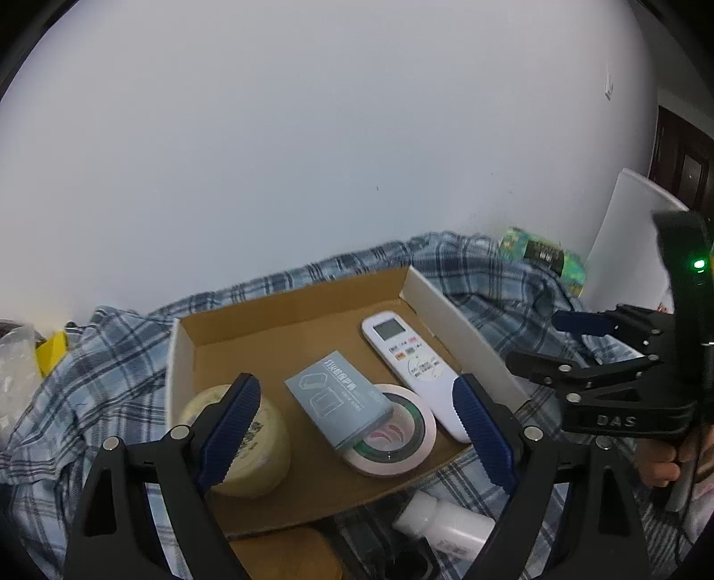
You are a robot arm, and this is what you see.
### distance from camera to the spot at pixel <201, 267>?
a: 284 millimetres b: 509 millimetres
a

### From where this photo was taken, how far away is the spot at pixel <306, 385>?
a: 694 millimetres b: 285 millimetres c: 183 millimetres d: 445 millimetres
c

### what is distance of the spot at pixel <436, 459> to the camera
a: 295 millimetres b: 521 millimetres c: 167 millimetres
c

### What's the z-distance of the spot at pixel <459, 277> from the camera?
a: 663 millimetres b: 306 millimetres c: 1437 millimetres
b

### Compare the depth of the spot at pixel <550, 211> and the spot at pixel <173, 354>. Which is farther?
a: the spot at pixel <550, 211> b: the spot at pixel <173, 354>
a

